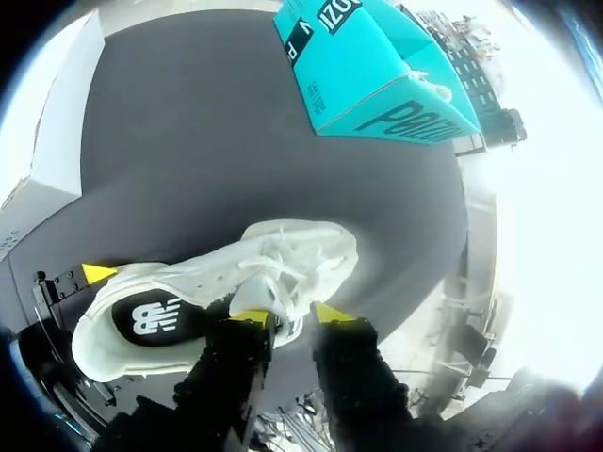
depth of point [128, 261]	16 cm
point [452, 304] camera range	205 cm
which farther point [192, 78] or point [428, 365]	point [428, 365]
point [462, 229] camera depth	51 cm
